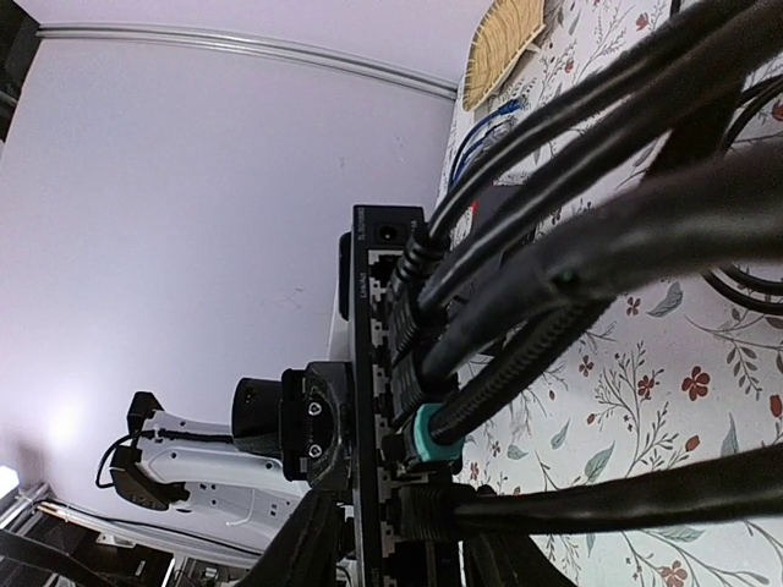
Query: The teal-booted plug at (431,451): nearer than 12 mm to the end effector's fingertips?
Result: No.
